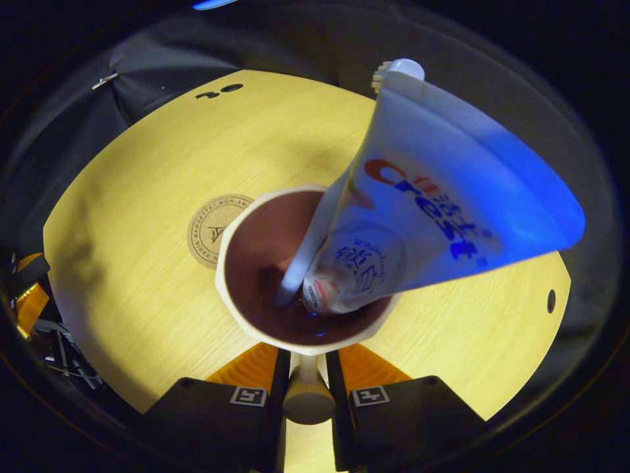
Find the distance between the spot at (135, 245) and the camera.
194 mm
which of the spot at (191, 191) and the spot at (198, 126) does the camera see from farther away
The spot at (198, 126)
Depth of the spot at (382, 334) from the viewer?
168 mm
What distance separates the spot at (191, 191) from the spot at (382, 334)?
276 mm
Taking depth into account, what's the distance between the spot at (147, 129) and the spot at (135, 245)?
340 mm
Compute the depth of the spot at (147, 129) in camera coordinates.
294 mm
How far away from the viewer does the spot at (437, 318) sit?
172 mm
